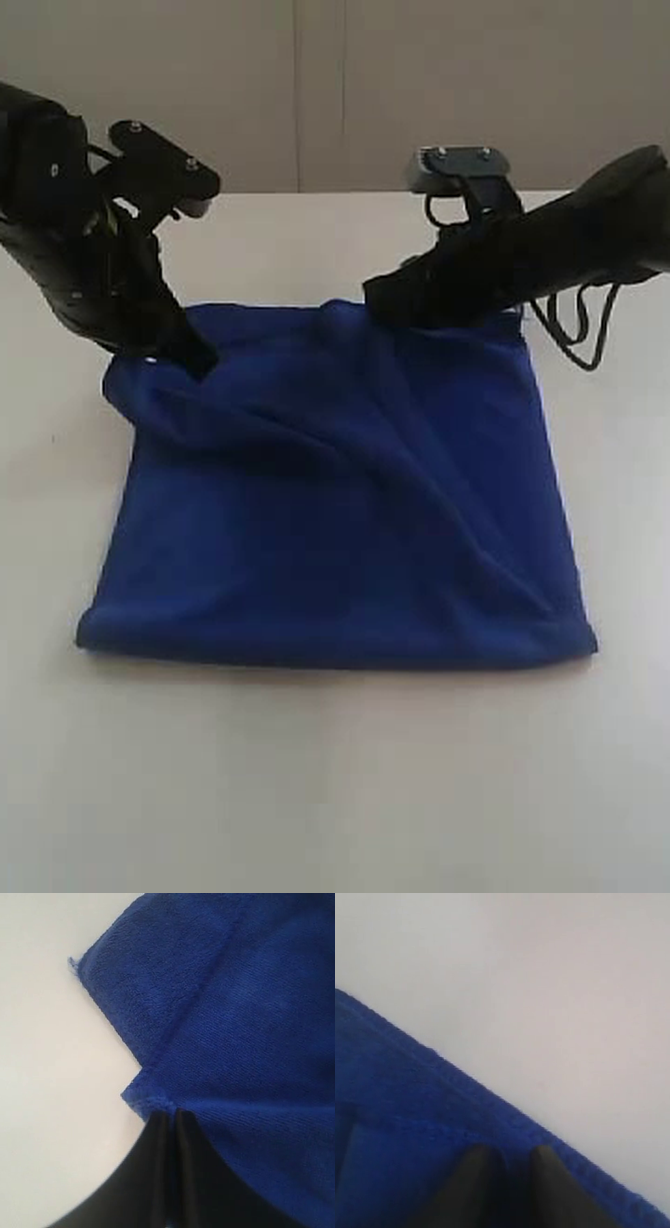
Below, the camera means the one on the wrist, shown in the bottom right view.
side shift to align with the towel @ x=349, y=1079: Left: 0.065 m
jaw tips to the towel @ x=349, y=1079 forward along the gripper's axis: 0.053 m
